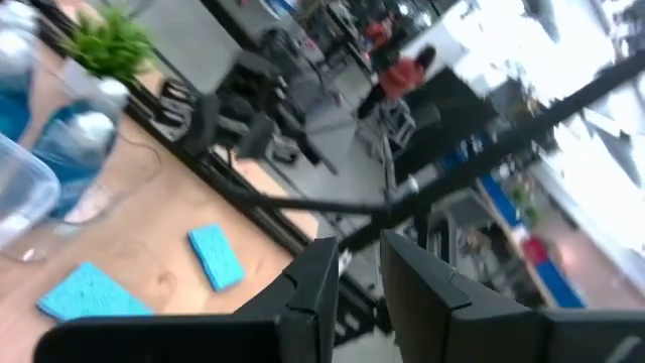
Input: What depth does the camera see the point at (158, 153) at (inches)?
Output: 23 in
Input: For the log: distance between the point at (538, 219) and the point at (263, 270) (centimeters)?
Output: 444 cm
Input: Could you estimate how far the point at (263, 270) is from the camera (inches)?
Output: 25 in
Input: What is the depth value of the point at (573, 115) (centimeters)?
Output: 50 cm
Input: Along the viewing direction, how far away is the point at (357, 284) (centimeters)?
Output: 82 cm
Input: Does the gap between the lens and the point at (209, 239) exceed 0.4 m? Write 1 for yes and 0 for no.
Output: 1
